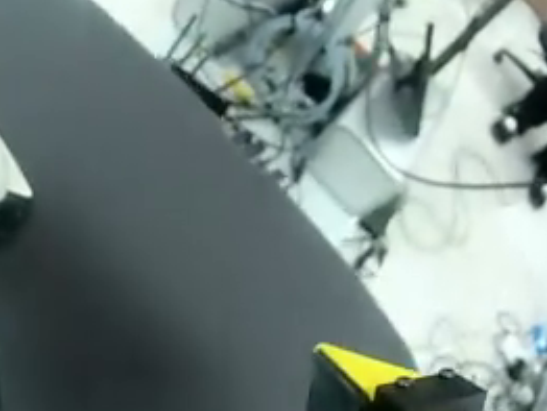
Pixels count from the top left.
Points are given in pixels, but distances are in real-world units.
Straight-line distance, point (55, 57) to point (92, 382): 0.26 m.
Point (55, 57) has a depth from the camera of 0.32 m.
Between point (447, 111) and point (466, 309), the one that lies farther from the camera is point (447, 111).
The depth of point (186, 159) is 0.34 m.
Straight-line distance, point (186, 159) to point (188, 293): 0.11 m.
